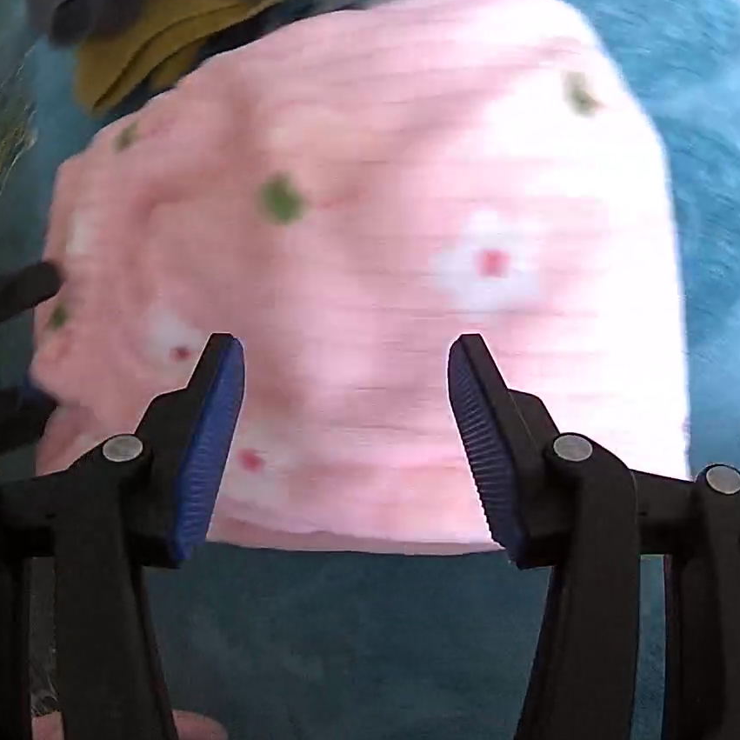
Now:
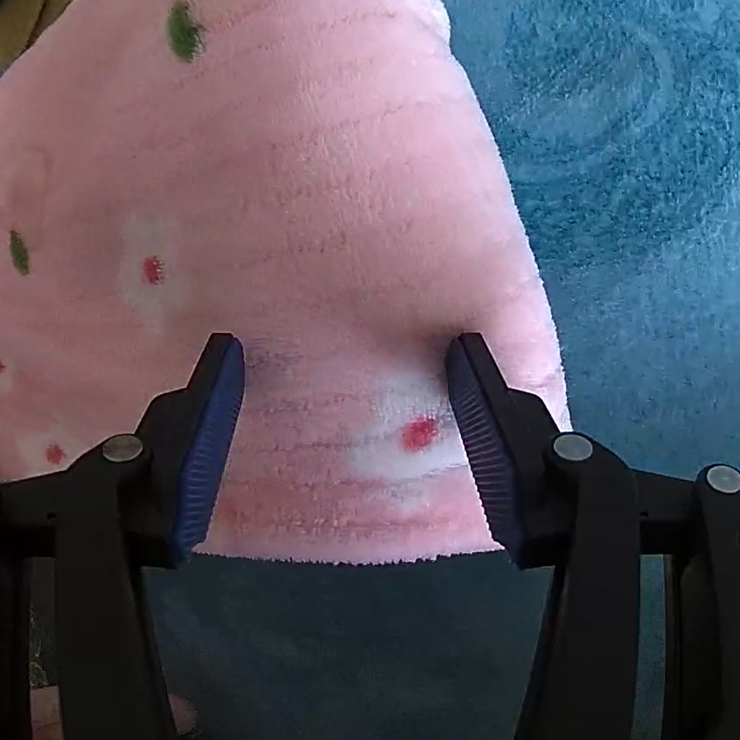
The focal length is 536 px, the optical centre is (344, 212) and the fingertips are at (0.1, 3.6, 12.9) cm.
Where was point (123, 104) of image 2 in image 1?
[263, 176]
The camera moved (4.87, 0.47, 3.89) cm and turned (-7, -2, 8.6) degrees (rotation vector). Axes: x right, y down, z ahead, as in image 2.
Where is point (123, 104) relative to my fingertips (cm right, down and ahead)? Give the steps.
In image 1: (263, 176)
Lens distortion: too large to triangulate
Depth ~ 15.3 cm
Right of the camera ~ -6.8 cm
Down from the camera ~ -3.3 cm
From the fingertips = (right, down, depth) - fingertips = (-6.8, -3.3, 15.3) - (0.1, 3.6, 12.9) = (-6.9, -6.9, 2.4) cm
Between the fingers? no
